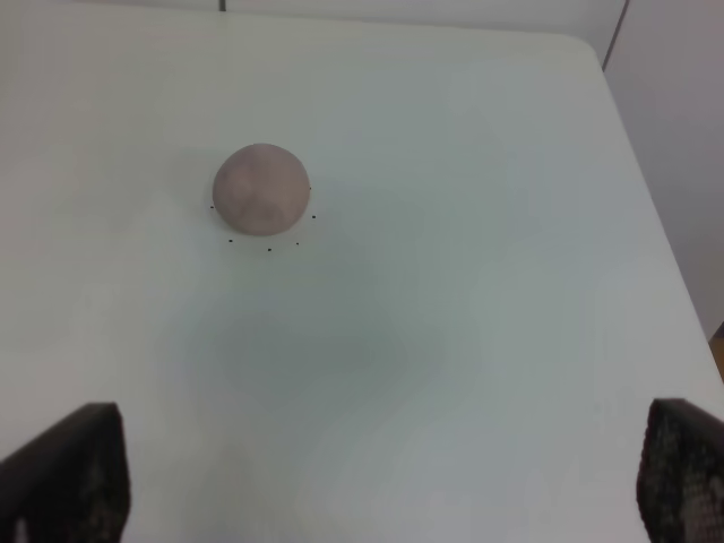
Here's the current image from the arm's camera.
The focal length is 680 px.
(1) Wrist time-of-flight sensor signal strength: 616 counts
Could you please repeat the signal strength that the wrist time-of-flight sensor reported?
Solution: 616 counts.
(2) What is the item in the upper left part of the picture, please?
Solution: It is a rounded, dull pinkish-brown object that I can't identify for certain.
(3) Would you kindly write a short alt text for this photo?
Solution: A single roundish object rests on a mostly empty pale surface, with dark gripper tips showing at the lower corners.
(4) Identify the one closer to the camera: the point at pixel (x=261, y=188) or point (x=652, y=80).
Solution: The point at pixel (x=261, y=188) is in front.
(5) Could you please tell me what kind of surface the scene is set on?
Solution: A plain, pale, smooth tabletop.
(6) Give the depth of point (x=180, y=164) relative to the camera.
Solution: Estimated at 563 mm.
